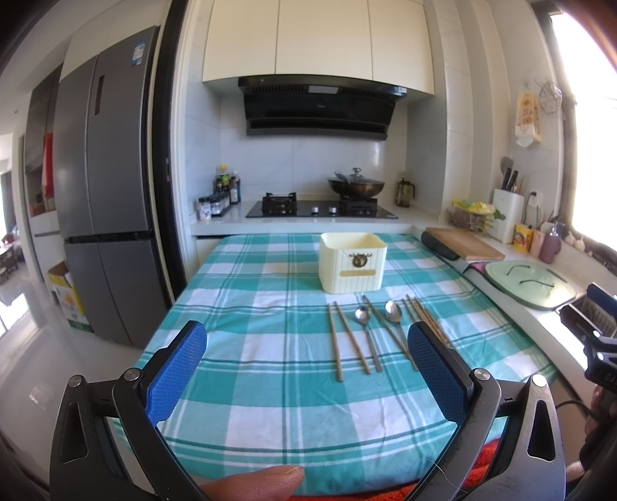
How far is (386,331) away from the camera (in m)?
0.460

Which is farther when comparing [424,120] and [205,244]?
[424,120]

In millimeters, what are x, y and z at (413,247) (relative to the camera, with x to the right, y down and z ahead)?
(439, -31, 905)

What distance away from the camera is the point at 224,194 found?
46.55 inches

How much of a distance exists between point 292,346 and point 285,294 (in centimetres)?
18.6

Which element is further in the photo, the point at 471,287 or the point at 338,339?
the point at 471,287

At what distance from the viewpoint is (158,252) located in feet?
3.111

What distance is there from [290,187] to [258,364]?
1.289 meters

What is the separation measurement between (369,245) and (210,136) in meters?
1.091

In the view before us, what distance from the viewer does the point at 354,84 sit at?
0.964 metres

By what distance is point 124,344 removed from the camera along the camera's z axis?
1174 millimetres

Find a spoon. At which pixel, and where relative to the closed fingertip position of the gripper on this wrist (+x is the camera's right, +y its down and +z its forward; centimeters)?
[364,321], offset (12.6, 10.8, 35.6)

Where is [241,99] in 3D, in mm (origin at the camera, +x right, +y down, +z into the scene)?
(-413, -997, 1252)

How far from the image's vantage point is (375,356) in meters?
0.394

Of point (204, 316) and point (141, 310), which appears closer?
point (204, 316)

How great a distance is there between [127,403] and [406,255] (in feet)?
2.957

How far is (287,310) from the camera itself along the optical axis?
53.2 cm

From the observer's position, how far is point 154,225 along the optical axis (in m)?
0.895

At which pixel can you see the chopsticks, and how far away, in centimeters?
(335, 343), 43.3 centimeters
